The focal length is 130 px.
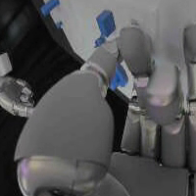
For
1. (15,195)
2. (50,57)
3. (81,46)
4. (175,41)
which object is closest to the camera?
(175,41)

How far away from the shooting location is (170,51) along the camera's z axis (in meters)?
0.127

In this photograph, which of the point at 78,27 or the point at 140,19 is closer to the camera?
the point at 140,19

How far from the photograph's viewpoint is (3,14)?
842 mm

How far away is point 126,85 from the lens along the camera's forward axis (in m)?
0.277

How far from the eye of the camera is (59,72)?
1.077 meters

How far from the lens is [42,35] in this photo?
1202 mm

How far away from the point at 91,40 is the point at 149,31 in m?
0.158

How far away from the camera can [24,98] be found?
383 millimetres

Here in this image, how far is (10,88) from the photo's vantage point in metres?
0.360

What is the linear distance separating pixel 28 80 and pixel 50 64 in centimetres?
24.8

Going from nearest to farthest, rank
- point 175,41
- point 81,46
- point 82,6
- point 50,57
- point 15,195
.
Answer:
point 175,41, point 82,6, point 81,46, point 15,195, point 50,57

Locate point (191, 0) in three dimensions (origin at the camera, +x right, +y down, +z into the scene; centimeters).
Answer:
(7.1, -6.0, 7.5)

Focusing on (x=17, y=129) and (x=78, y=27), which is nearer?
(x=78, y=27)

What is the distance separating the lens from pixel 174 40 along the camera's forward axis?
0.113 meters

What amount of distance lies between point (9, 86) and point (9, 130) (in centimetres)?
86.7

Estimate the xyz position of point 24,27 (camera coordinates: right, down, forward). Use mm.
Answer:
(-649, -466, 1015)

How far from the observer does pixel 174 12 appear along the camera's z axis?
0.307ft

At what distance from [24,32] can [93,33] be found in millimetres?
1118

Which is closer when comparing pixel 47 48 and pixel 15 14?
pixel 15 14

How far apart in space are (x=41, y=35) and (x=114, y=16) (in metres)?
1.259

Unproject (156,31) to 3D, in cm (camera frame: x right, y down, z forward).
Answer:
(5.6, -5.2, 11.6)

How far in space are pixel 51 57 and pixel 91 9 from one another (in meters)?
1.130
